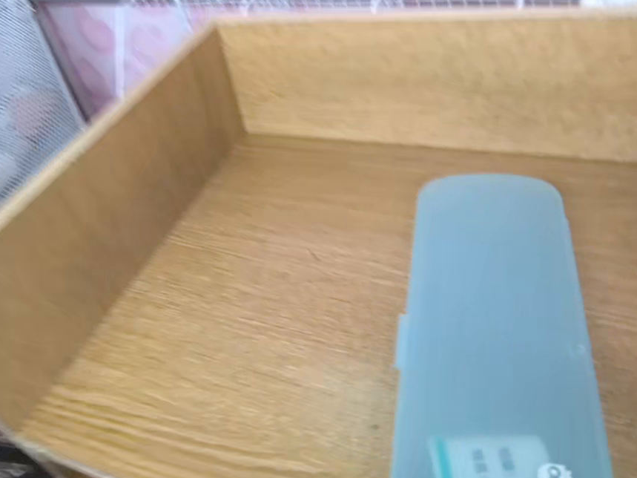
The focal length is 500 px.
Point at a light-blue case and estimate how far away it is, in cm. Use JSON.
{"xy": [490, 344], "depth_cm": 20.9}
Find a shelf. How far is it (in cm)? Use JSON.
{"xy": [150, 344], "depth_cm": 26.5}
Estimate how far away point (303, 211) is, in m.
0.313
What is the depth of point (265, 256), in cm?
29.3
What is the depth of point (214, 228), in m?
0.317
